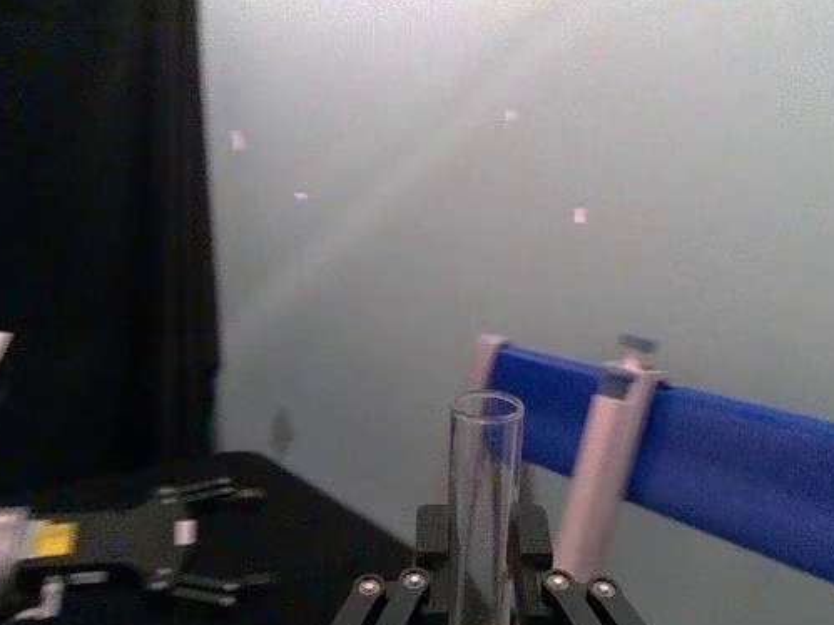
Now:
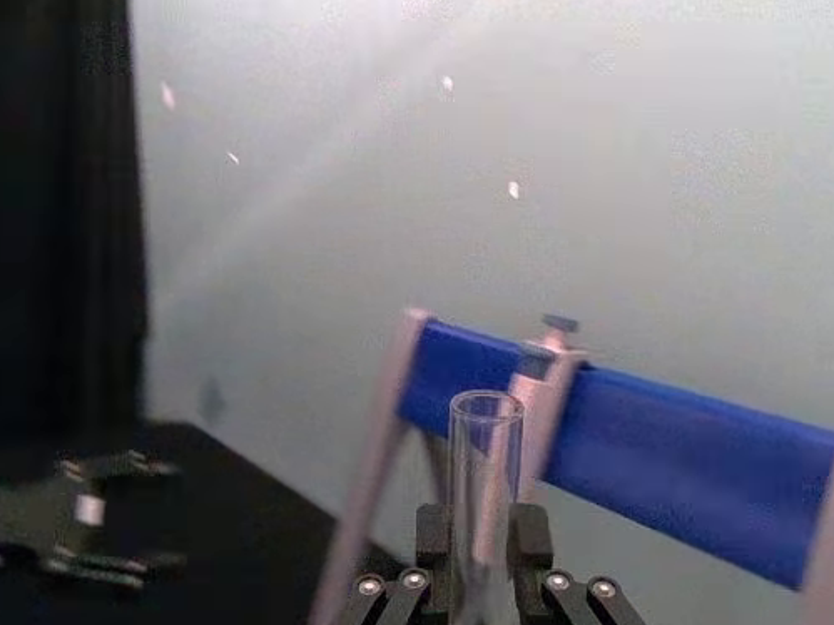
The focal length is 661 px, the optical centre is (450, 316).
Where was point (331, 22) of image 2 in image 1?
[394, 64]
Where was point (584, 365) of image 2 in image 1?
[661, 384]
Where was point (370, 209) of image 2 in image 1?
[435, 240]
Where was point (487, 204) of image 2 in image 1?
[552, 231]
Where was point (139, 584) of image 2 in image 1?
[231, 601]
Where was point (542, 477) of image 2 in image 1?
[623, 496]
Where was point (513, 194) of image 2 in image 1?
[579, 221]
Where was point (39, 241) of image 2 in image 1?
[120, 281]
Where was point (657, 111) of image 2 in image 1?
[722, 133]
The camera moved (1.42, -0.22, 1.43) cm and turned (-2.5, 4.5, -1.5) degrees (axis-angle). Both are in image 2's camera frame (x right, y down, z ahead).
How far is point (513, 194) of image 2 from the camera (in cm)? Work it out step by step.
Same point in image 1: (579, 221)
Lens distortion: small
Without the rotation = (579, 221) rotated by (2.5, -4.5, 1.5) degrees = (529, 195)
Shift in x = 529 - 513 = 16 px
Pixels from centre = 529 - 450 = 79 px
Depth = (focal length * move right - pixels from centre * move ahead) / shift = (661 * 1.42 - 79 * 1.43) / 16 = (938.62 - 112.97) / 16 = 825.65 / 16 = 51.6 cm
